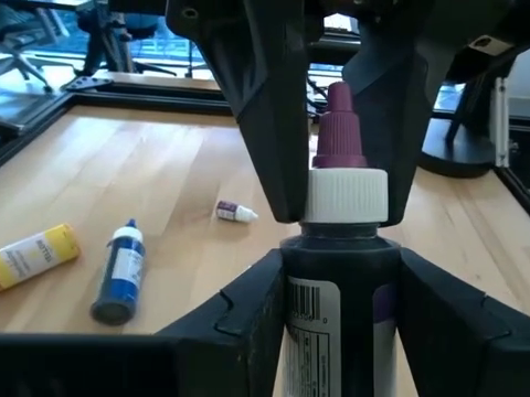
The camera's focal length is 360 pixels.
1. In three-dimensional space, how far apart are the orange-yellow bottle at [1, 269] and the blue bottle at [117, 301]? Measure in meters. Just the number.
0.117
